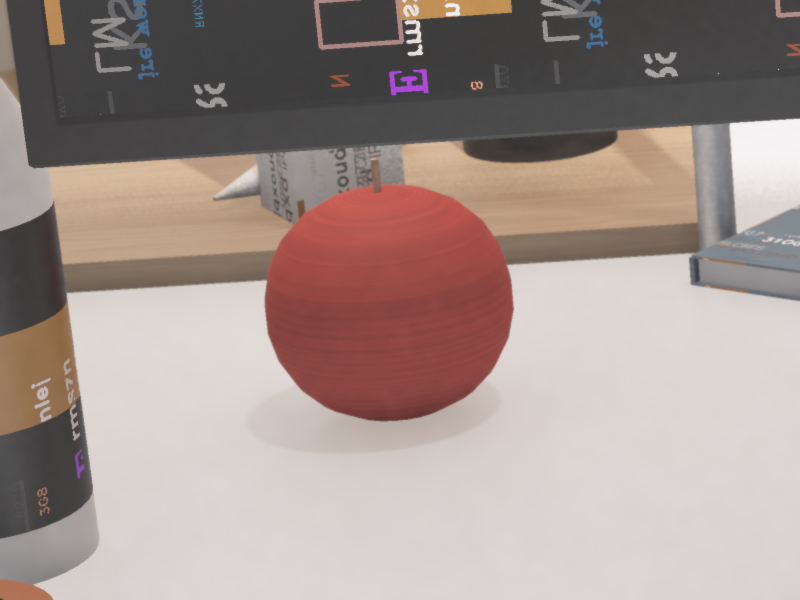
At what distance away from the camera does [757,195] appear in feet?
3.520

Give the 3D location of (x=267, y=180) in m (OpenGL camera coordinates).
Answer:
(-0.049, 0.044, -1.069)

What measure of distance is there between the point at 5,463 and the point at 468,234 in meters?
0.164

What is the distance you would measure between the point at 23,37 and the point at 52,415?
143 millimetres

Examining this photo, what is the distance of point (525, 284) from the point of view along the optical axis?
39.11 inches

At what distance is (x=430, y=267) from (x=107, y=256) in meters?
0.231

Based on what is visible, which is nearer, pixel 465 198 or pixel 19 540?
pixel 19 540

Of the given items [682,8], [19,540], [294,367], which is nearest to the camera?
[682,8]

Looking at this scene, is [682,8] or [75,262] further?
[75,262]

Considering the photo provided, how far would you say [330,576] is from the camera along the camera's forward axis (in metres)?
0.760

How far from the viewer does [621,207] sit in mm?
1034

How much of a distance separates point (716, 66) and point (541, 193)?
0.421 m

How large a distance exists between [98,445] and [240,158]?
0.300 metres

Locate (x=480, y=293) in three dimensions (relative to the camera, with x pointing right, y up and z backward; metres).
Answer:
(0.024, 0.002, -0.845)

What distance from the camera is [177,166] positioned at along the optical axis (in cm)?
115.5

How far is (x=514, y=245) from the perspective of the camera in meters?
1.015

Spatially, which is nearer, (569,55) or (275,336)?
(569,55)

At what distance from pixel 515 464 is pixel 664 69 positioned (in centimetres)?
20.9

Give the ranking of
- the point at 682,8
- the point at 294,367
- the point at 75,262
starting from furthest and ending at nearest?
the point at 75,262 → the point at 294,367 → the point at 682,8

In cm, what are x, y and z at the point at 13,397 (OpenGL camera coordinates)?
(-10.2, -2.6, -76.0)

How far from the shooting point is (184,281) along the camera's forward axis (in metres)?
1.032

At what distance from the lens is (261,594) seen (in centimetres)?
75.3

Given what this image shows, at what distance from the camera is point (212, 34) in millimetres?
654
